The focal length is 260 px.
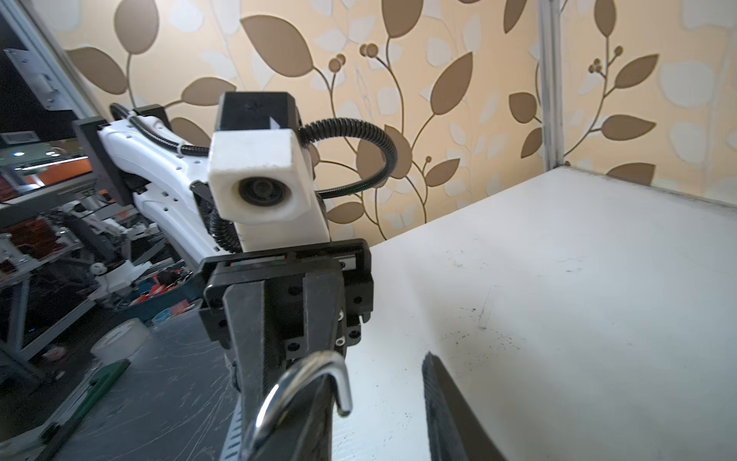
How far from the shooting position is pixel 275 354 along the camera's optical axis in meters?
0.136

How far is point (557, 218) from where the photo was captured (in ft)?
1.734

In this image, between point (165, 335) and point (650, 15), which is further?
point (165, 335)

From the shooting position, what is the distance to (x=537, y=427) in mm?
264

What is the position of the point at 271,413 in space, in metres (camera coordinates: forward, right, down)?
(0.068, -0.028, 0.047)

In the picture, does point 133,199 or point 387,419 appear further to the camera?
point 133,199

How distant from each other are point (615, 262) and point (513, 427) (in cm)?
29.2

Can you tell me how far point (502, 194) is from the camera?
684 millimetres

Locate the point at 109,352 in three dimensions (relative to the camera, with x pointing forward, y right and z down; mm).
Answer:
(604, -629, 281)

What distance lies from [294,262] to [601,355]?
14.22 inches

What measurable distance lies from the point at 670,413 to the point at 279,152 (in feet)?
1.280

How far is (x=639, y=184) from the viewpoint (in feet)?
1.849

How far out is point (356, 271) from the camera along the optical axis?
0.169 metres

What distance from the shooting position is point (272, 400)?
7.0cm

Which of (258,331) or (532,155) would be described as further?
(532,155)

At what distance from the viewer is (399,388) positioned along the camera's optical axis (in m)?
0.344

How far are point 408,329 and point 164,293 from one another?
72.6 cm

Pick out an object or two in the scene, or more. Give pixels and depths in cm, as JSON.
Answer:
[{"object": "shackle", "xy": [304, 375], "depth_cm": 7.6}]
